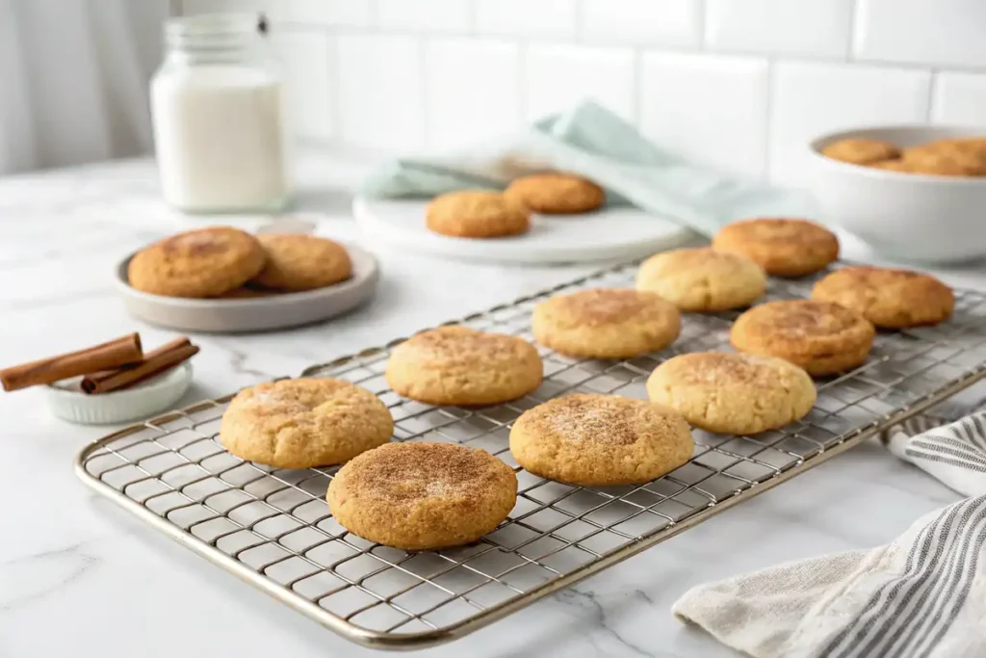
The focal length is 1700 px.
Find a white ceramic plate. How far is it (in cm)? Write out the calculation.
Location: (528, 245)
Edges: (362, 227), (687, 239)
Span in the image = √((687 - 362)² + (239 - 227)²) = 325 px
Physical span ≈ 22.5 cm
Distance from the camera = focal length · physical span / span in the image = 1700 · 22.5 / 325 = 117.7 cm
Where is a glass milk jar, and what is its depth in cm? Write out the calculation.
Location: (218, 117)
Edges: (208, 15), (230, 211)
Span in the image = √((230 - 208)² + (211 - 15)²) = 197 px
Physical span ≈ 14.6 cm
Distance from the camera = focal length · physical span / span in the image = 1700 · 14.6 / 197 = 126.0 cm
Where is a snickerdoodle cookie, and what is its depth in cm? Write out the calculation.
Location: (422, 494)
Edges: (327, 498), (515, 492)
Span in the image = √((515 - 327)² + (498 - 492)²) = 188 px
Physical span ≈ 8.6 cm
Distance from the camera = focal length · physical span / span in the image = 1700 · 8.6 / 188 = 77.8 cm
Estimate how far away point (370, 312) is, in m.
1.06
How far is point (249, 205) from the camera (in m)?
1.29
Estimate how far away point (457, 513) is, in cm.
76.3
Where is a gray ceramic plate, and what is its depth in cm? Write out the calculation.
Location: (252, 305)
Edges: (130, 314), (373, 292)
Span in the image = √((373 - 130)² + (314 - 292)²) = 244 px
Physical span ≈ 14.7 cm
Distance from the camera = focal length · physical span / span in the image = 1700 · 14.7 / 244 = 102.4 cm
